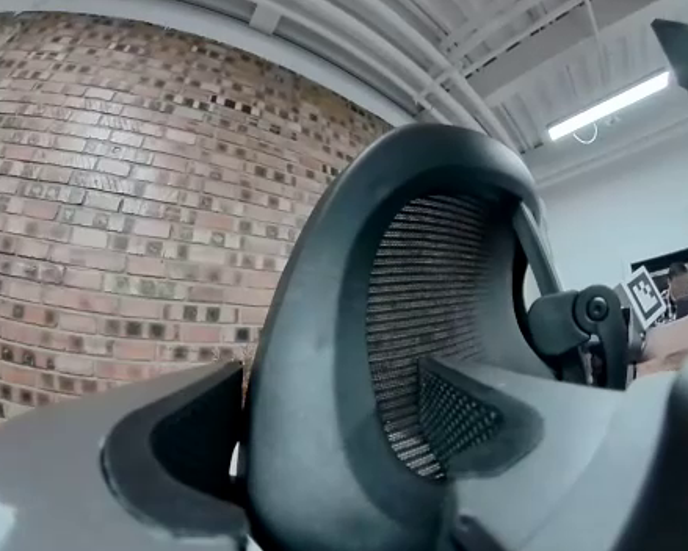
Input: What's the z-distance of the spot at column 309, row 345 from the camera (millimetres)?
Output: The camera is 63 millimetres from the spot at column 309, row 345.
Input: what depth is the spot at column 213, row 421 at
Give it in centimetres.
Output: Close to 5.5 centimetres.
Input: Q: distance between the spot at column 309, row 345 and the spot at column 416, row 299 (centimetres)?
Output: My estimate is 5.7 centimetres.
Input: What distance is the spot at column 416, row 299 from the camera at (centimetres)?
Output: Estimated at 10.2 centimetres.
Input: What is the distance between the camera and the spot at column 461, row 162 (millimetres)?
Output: Depth: 103 millimetres.
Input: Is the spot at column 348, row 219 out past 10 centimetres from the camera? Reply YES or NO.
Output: NO
